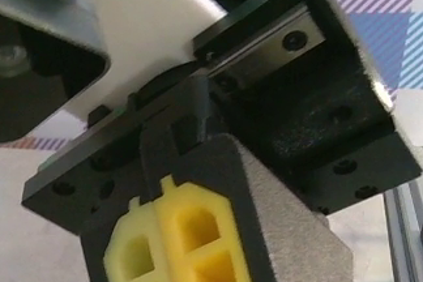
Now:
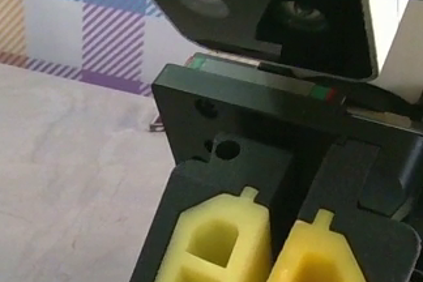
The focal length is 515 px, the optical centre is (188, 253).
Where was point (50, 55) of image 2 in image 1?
[54, 132]
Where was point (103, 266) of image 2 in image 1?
out of view
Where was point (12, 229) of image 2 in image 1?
out of view
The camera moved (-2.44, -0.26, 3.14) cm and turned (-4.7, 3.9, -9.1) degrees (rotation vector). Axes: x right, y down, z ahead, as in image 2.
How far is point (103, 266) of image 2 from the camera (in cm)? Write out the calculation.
In image 1: out of view, so can't triangulate
Depth by eye ≈ 37.6 cm
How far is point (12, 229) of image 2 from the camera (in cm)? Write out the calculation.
In image 1: out of view, so can't triangulate
Depth by eye ≈ 39.8 cm
